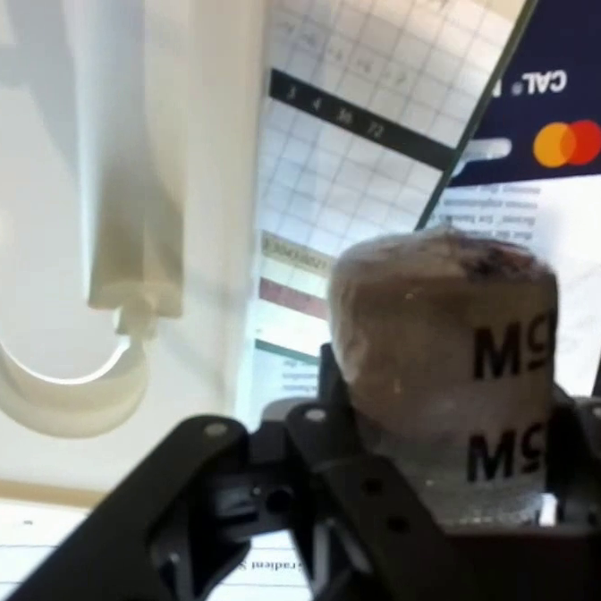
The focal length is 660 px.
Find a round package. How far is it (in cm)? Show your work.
Location: (444, 385)
Opposite edges: (342, 375), (554, 375)
Apparent size = 554 - 342 = 212 px
True size: about 4.4 cm
Distance from the camera = focal length * true size / apparent size = 660 * 4.4 / 212 = 13.7 cm
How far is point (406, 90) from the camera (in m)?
0.161
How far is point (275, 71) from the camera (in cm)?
15.9
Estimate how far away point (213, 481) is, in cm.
11.0
